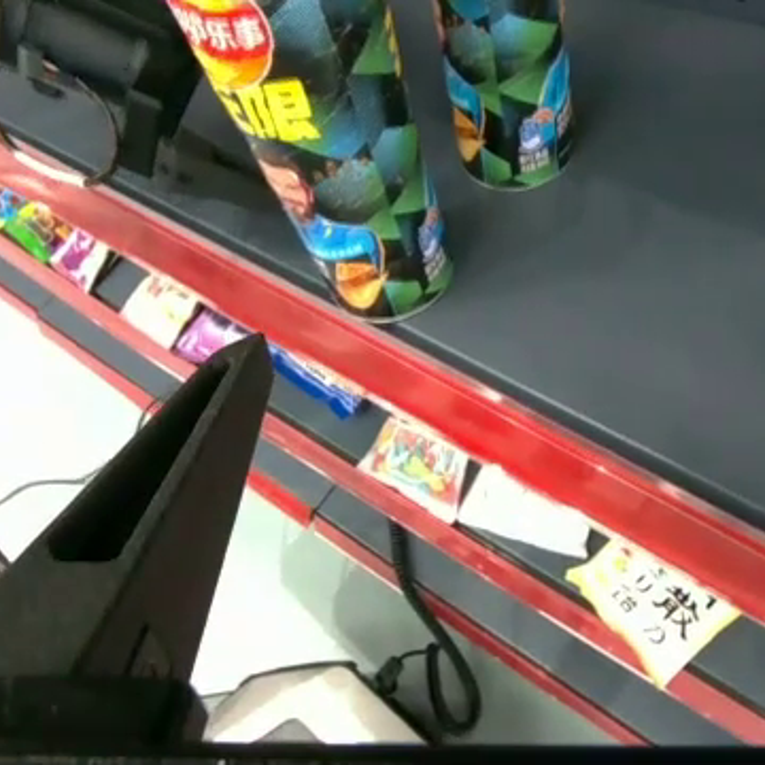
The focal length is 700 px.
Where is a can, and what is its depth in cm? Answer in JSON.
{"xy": [298, 56], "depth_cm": 21.9}
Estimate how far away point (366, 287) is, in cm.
32.9
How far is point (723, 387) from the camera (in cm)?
30.8
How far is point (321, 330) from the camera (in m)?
0.377
